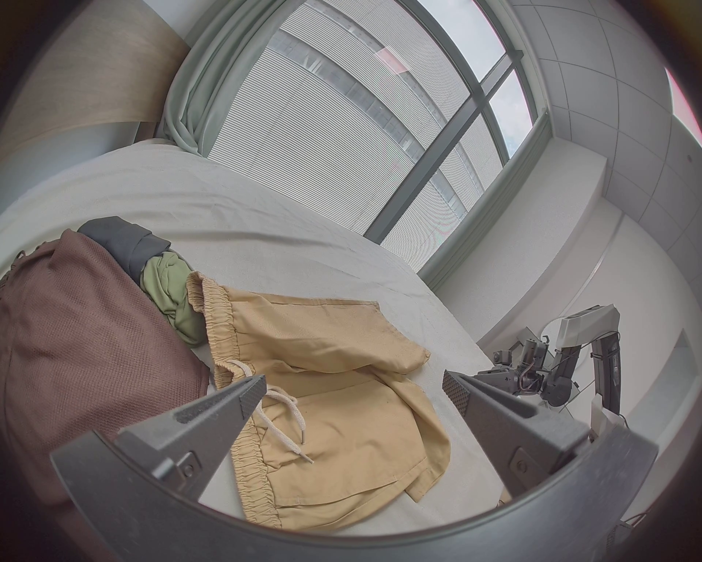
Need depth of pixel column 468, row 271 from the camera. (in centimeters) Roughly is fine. Approx. 187 centimeters
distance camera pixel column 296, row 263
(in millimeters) Approx. 478 millimeters
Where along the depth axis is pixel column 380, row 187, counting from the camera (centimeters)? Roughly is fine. Approx. 134 centimeters
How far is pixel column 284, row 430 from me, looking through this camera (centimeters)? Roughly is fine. Approx. 17 centimeters
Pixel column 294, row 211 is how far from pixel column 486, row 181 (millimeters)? Approx. 1904 millimeters
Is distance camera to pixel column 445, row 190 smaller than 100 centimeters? No
